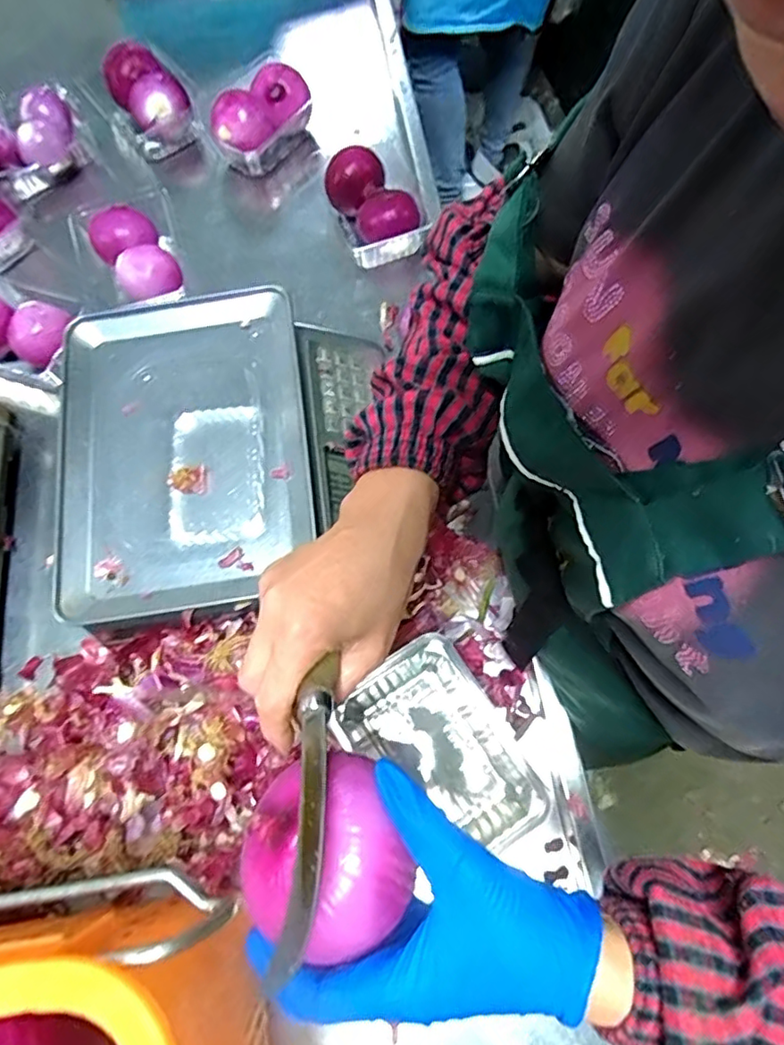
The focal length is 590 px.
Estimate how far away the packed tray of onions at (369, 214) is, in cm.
73.0
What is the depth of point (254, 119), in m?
0.741
